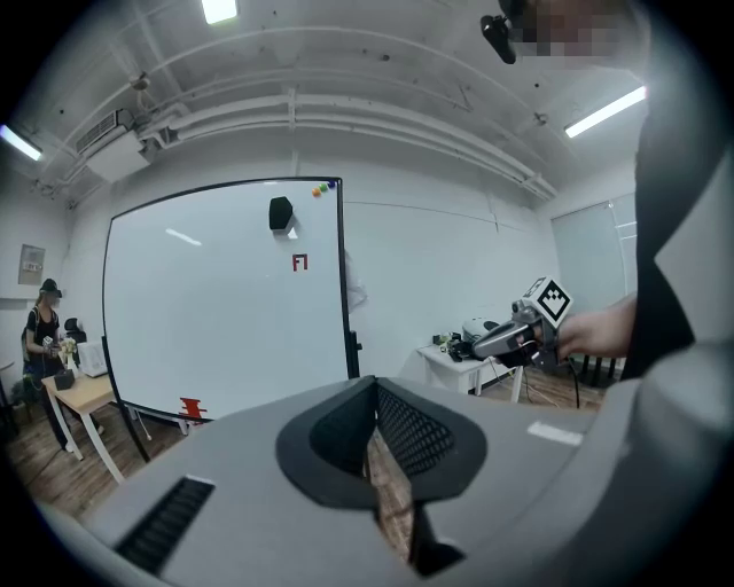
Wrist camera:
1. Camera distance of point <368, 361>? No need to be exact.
~149 cm
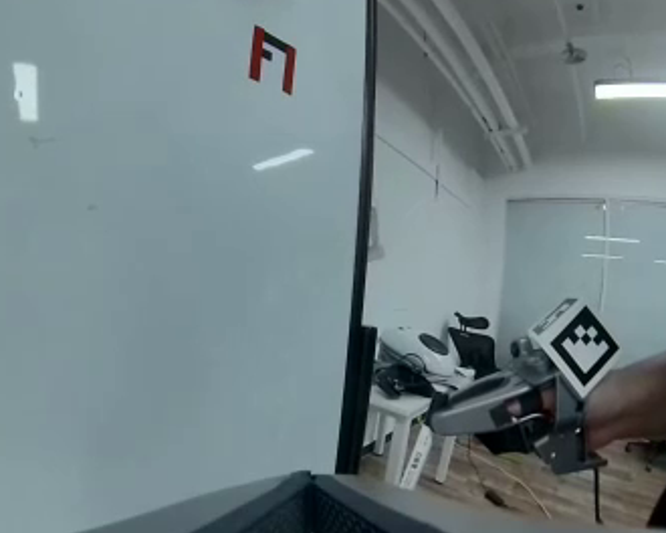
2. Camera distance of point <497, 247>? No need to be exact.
~355 cm
